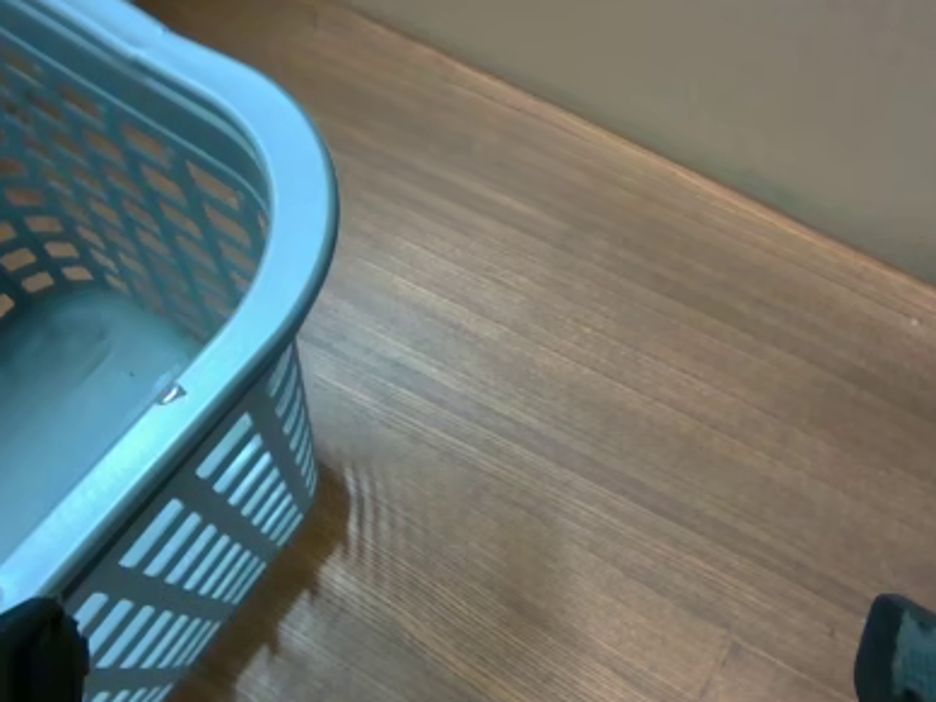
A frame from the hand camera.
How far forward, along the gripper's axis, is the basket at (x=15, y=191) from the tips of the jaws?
0.347m
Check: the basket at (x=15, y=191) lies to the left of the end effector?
yes
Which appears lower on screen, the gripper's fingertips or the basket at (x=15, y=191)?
the gripper's fingertips
